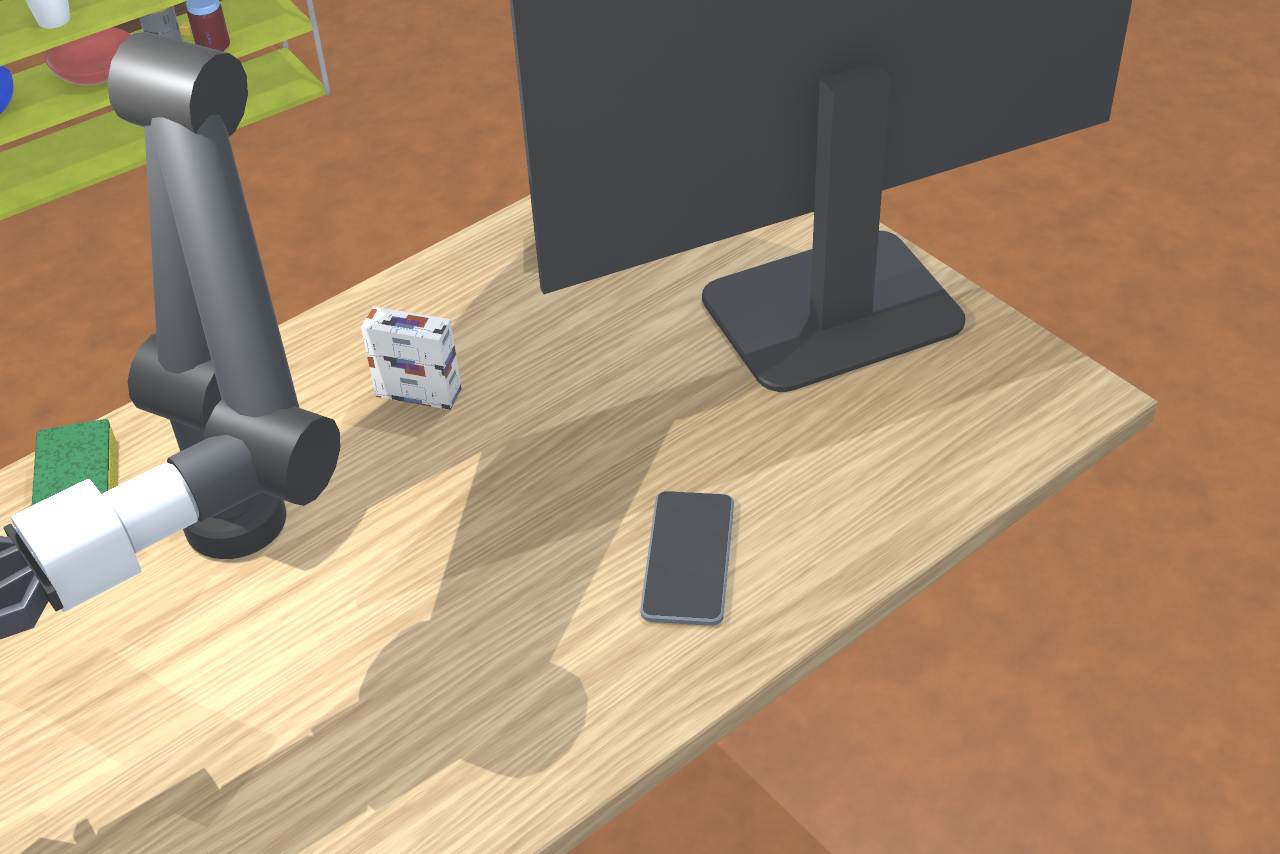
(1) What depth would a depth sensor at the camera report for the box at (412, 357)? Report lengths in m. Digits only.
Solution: 1.53
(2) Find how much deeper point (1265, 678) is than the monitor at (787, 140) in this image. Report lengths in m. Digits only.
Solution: 0.84
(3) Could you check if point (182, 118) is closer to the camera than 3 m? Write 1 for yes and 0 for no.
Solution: 1
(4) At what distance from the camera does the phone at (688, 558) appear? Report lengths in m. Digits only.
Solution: 1.42
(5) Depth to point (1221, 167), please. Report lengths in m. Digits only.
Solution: 3.12
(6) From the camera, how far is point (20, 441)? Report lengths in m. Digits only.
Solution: 2.74
